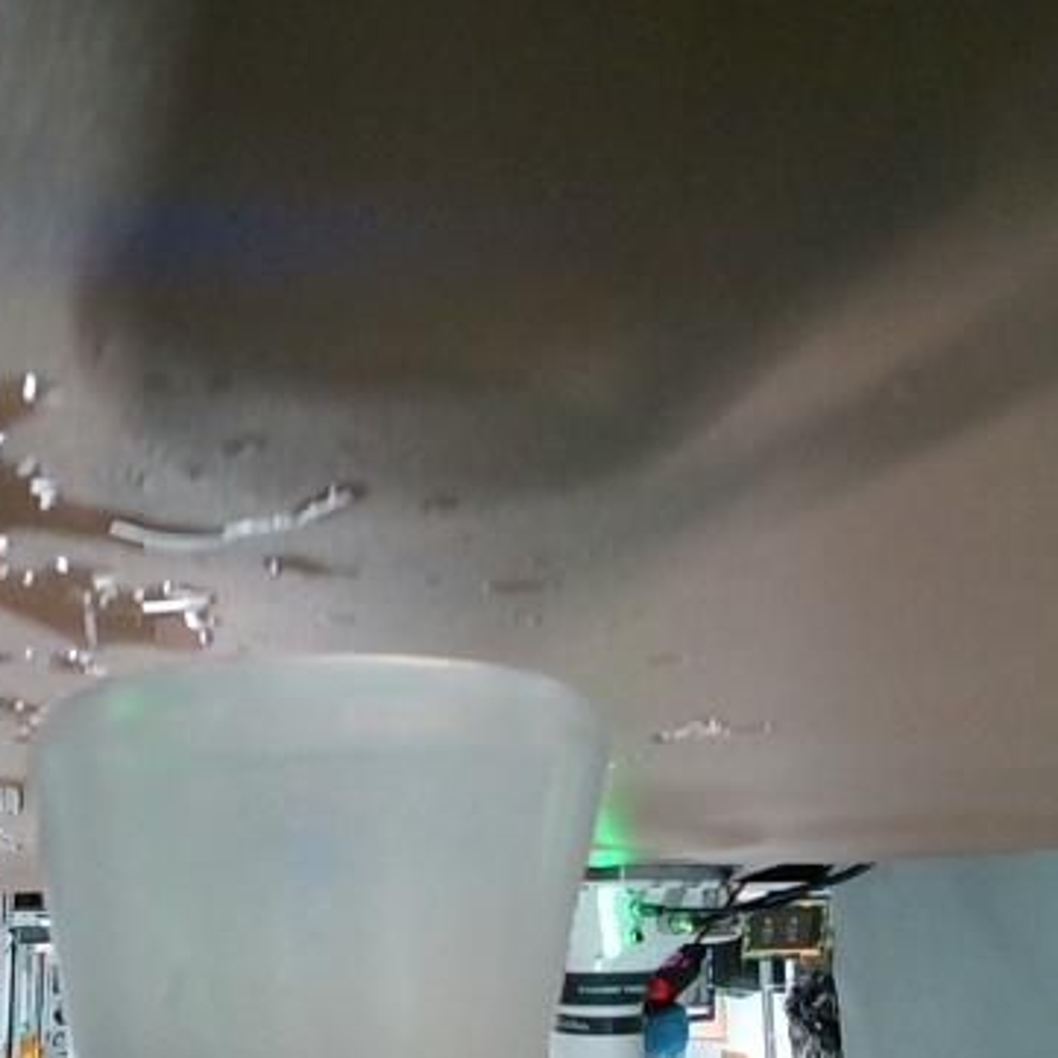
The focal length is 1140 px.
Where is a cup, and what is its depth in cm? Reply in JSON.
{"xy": [317, 860], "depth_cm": 10.8}
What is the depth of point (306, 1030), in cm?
10.8
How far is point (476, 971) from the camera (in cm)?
11.4
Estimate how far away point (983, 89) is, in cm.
8.0
